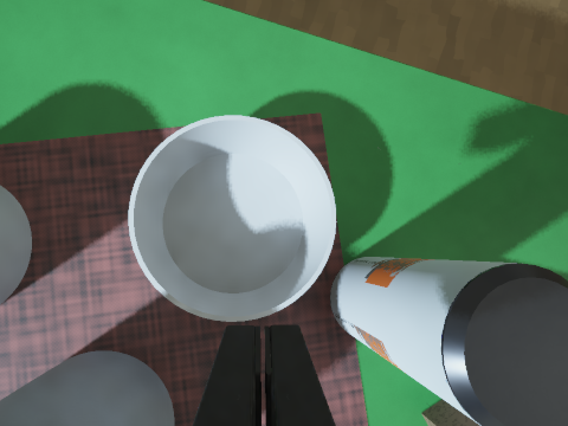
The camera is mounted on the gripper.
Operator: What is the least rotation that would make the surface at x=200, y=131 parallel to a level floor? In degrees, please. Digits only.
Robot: 84
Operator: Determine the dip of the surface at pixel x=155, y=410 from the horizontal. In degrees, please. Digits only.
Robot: 89
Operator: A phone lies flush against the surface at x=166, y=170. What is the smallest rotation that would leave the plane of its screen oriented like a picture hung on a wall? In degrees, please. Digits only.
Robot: 9
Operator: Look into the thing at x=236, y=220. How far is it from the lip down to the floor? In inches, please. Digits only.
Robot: 1.8
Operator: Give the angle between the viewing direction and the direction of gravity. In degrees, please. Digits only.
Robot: 10
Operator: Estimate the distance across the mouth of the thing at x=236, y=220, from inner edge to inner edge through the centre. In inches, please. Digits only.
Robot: 4.1
